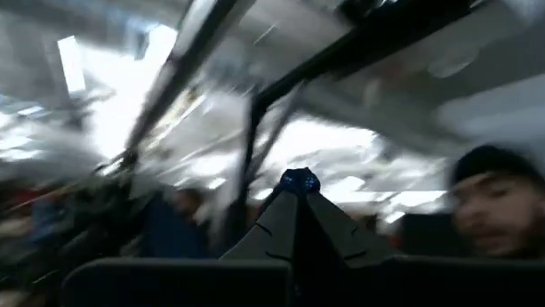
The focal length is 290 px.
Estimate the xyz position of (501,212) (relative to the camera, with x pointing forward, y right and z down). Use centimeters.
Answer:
(56.3, 45.7, 11.7)

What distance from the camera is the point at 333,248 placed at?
0.216 ft

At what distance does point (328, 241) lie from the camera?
69mm

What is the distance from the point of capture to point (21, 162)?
3052mm

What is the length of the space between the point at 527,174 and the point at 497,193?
0.07 meters

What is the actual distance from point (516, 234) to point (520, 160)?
162mm

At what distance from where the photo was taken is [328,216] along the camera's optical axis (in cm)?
8.0

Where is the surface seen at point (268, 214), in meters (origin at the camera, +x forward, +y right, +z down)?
(0.080, -0.001, 0.017)

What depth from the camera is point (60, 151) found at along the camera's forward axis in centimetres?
321.3

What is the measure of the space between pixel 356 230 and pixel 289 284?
4.1 cm

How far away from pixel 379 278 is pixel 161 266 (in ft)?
0.11

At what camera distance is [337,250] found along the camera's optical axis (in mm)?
64

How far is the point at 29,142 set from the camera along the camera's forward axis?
10.098 feet

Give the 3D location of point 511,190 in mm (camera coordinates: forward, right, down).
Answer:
(569, 482, 75)

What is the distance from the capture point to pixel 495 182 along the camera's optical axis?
589mm

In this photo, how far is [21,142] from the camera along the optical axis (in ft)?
10.00
